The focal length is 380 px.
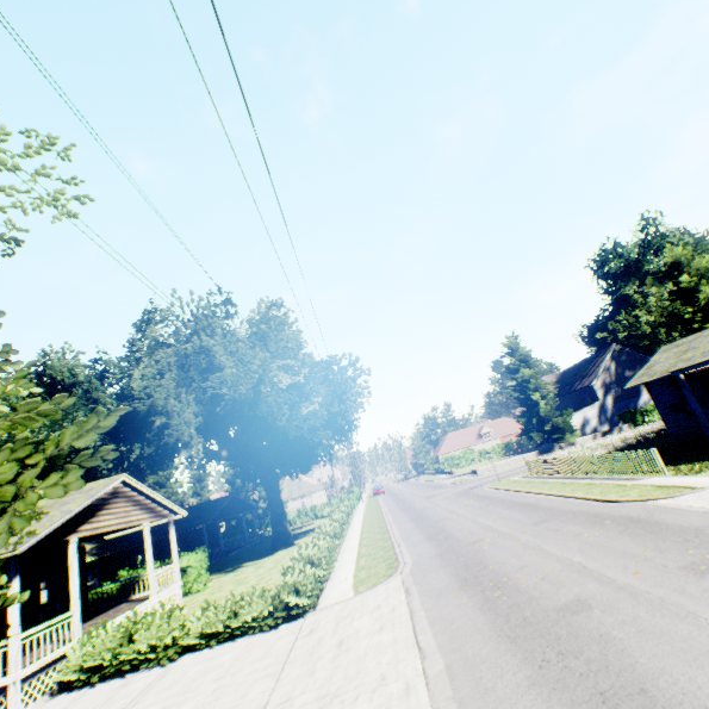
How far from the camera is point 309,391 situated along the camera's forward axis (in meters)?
29.4

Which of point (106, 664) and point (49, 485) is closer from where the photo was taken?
point (49, 485)

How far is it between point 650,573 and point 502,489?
20.8 metres

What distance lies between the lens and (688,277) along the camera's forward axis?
35664mm

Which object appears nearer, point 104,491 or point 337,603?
point 337,603

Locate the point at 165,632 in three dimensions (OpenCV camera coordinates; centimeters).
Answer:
(-616, 905, 1235)

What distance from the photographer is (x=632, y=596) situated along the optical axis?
7.65 metres

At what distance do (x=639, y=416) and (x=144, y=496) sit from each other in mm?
54131

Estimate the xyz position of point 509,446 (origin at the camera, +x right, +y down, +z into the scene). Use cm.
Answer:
(3096, 1854, 7598)

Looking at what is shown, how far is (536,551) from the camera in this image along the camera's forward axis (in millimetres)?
12101

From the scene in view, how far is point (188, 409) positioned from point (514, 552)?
22.3 meters

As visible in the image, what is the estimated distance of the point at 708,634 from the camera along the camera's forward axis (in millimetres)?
5847

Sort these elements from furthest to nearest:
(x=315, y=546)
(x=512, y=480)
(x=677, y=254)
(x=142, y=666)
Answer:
(x=677, y=254) → (x=512, y=480) → (x=315, y=546) → (x=142, y=666)

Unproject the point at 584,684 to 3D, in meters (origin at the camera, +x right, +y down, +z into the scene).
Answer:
(3.37, 4.86, 5.54)

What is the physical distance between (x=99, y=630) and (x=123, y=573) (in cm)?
1284

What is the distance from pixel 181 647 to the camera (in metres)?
12.1

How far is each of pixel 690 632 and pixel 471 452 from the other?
7305 cm

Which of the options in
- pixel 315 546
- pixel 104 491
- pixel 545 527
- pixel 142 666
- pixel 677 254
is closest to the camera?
pixel 142 666

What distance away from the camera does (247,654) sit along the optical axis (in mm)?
10609

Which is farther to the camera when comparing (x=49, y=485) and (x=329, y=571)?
(x=329, y=571)

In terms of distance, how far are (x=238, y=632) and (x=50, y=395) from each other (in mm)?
46766

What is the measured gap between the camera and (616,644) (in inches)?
247

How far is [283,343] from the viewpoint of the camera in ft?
114
